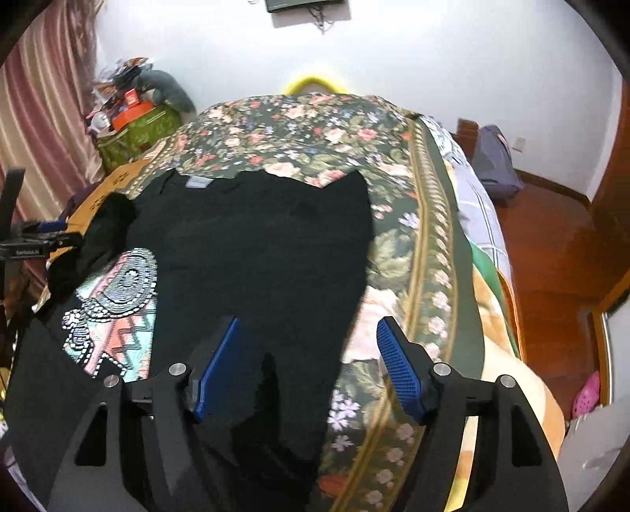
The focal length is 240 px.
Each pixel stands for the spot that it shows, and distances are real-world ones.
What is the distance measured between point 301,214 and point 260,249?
50 mm

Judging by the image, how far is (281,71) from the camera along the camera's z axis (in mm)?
1062

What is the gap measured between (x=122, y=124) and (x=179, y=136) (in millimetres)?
986

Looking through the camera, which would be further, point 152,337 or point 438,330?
point 152,337

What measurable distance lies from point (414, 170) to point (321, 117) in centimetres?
29.8

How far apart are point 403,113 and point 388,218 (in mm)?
446

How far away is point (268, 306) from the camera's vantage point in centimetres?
17.2

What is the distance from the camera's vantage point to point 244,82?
1.14 metres

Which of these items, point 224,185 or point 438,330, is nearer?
point 438,330

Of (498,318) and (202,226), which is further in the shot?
(202,226)

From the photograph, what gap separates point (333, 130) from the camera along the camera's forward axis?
18.75 inches

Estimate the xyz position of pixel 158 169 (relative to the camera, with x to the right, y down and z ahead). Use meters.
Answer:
(-0.400, -0.249, 0.530)

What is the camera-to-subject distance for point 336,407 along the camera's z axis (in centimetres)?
13.5

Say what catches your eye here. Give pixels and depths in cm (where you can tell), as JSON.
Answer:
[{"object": "bunched sleeve", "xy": [106, 228]}, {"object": "black T-shirt", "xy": [256, 244], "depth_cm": 19.9}, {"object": "grey-blue bag", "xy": [496, 157], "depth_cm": 85.4}, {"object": "floral bedspread", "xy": [315, 133], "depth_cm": 49.4}, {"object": "striped curtain", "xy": [39, 117]}]

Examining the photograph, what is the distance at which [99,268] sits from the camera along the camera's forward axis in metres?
0.21

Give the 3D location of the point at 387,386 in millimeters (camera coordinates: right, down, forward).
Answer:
(51, 79, 134)

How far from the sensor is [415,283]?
0.16m

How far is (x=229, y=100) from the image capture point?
125.3 centimetres
